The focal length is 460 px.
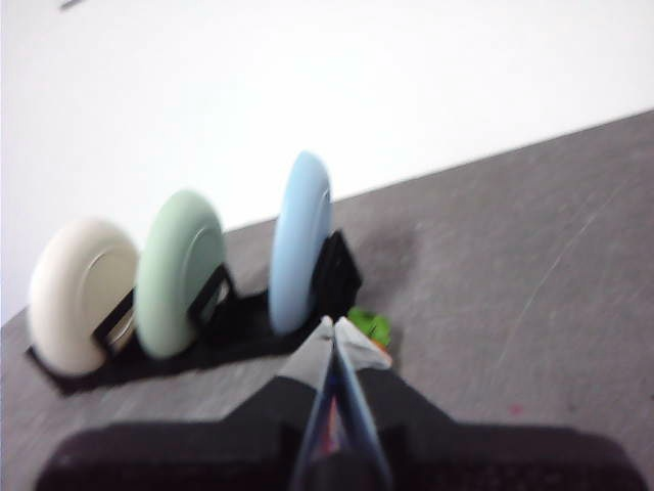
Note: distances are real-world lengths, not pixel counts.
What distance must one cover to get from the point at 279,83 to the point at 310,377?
73.9cm

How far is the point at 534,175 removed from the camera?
0.64 meters

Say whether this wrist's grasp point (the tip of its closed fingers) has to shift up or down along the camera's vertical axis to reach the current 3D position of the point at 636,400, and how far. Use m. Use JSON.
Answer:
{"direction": "down", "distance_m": 0.080}

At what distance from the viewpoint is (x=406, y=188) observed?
774 millimetres

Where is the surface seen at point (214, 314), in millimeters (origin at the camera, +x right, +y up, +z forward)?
(-153, -89, 581)

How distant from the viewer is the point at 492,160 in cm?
74.4

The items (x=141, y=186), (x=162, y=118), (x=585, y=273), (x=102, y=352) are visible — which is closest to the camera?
(x=585, y=273)

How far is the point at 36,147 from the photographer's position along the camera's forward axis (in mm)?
892

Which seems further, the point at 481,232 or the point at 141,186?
the point at 141,186

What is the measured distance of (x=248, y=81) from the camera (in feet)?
2.54

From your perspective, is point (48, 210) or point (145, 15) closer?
point (145, 15)

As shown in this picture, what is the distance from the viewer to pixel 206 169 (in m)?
0.86

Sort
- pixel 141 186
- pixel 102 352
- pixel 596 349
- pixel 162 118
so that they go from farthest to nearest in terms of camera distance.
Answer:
pixel 141 186, pixel 162 118, pixel 102 352, pixel 596 349

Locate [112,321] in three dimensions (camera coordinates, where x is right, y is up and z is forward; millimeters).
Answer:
(-273, -95, 568)

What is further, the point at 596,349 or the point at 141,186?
the point at 141,186

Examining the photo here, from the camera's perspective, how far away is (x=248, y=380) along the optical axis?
19.14 inches

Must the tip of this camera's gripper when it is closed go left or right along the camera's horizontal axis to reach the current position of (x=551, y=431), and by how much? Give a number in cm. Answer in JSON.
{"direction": "right", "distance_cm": 2.7}

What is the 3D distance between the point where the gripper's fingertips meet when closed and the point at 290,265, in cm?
26.8

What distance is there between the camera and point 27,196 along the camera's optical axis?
94.9 cm

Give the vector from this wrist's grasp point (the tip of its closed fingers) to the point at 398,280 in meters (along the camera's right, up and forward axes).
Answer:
(0.074, -0.018, 0.411)

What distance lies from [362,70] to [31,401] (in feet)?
2.21

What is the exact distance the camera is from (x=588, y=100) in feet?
2.30

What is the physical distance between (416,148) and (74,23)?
0.61 meters

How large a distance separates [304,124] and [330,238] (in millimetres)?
344

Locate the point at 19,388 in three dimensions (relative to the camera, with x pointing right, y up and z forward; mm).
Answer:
(-453, -207, 663)

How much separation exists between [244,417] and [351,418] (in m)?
0.03

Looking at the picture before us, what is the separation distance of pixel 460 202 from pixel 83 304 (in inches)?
19.54
